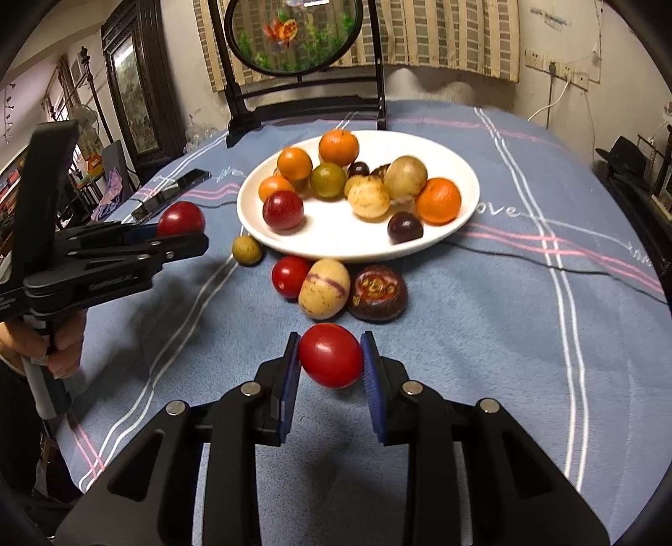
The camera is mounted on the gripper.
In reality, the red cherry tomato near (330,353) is 31 millimetres wide.
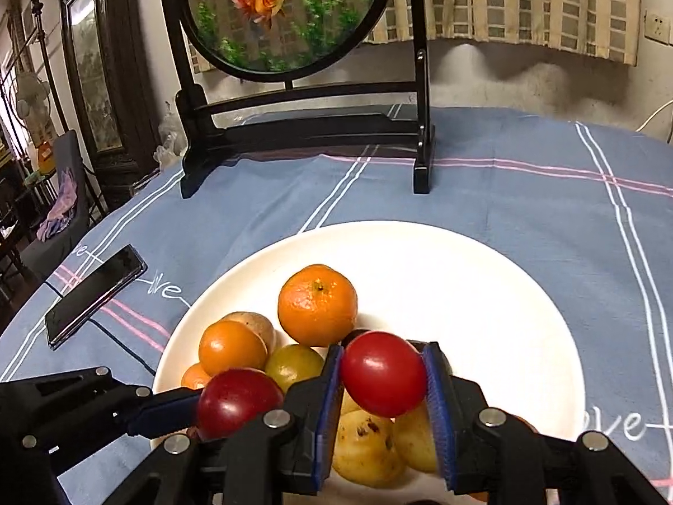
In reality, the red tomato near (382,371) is 26 millimetres wide.
